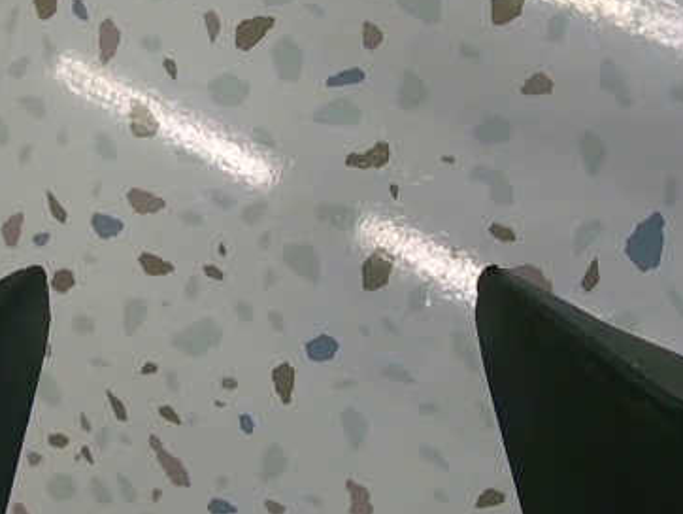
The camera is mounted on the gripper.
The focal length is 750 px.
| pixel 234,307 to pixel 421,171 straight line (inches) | 4.2 |
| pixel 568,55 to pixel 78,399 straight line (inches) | 11.3 |
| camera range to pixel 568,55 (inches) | 10.8 |
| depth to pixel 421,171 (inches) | 11.9 |
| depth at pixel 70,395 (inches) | 15.2 |
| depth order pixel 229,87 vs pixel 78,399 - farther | pixel 78,399 |
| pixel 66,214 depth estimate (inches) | 14.2 |
